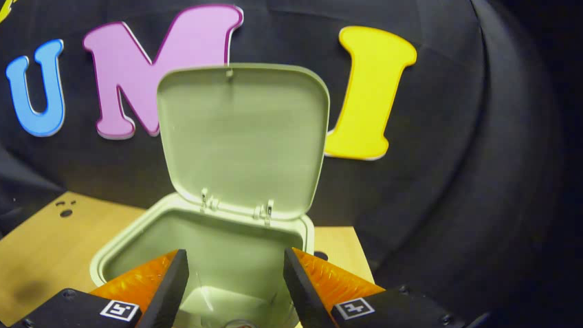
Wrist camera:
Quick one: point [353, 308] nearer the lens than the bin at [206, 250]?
Yes.

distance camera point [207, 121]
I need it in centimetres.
22.1 cm.

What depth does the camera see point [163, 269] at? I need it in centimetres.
9.8 cm.

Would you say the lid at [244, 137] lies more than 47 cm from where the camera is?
No.

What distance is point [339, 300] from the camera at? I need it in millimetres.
82 mm.

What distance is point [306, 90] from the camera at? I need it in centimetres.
19.1 cm.

